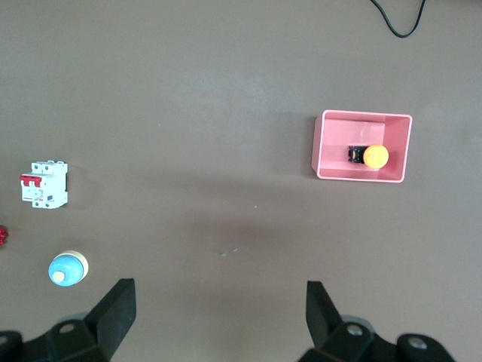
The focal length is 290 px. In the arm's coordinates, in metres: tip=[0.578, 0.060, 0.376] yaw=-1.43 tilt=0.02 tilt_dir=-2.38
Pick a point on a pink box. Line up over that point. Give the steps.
Pink box: at (320, 148)
Where the gripper would land: (233, 187)
Error right in the image ≈ 0.141 m
Error up in the image ≈ 0.072 m
Image right, in the arm's axes = (cos(yaw), sin(yaw)) = (cos(-1.43), sin(-1.43)) = (0.140, -0.990)
Image up, in the arm's axes = (-sin(yaw), cos(yaw)) = (0.990, 0.140)
Move = error right × image right + error up × image up = 0.141 × (0.140, -0.990) + 0.072 × (0.990, 0.140) = (0.091, -0.130) m
New position = tip + move = (0.578, 0.060) + (0.091, -0.130) = (0.669, -0.070) m
Length of the move = √(0.091² + (-0.130)²) = 0.159 m
Already lined up (within 0.02 m)? 0.159 ≥ 0.02, so no
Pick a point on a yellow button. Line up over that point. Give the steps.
Yellow button: at (374, 156)
Where the gripper would land: (233, 187)
Error right in the image ≈ 0.224 m
Error up in the image ≈ 0.058 m
Image right, in the arm's axes = (cos(yaw), sin(yaw)) = (cos(-1.43), sin(-1.43)) = (0.140, -0.990)
Image up, in the arm's axes = (-sin(yaw), cos(yaw)) = (0.990, 0.140)
Move = error right × image right + error up × image up = 0.224 × (0.140, -0.990) + 0.058 × (0.990, 0.140) = (0.089, -0.214) m
New position = tip + move = (0.578, 0.060) + (0.089, -0.214) = (0.667, -0.154) m
Length of the move = √(0.089² + (-0.214)²) = 0.232 m
Already lined up (within 0.02 m)? 0.232 ≥ 0.02, so no
